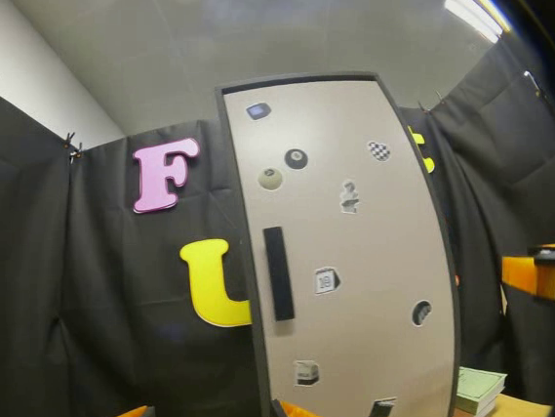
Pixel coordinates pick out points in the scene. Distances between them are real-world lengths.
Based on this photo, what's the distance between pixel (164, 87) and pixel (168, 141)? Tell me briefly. Approximately 179.4 centimetres.
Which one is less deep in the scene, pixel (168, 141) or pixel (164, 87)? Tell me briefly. That's pixel (168, 141).
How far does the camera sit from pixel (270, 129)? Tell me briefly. Close to 59.1 centimetres.
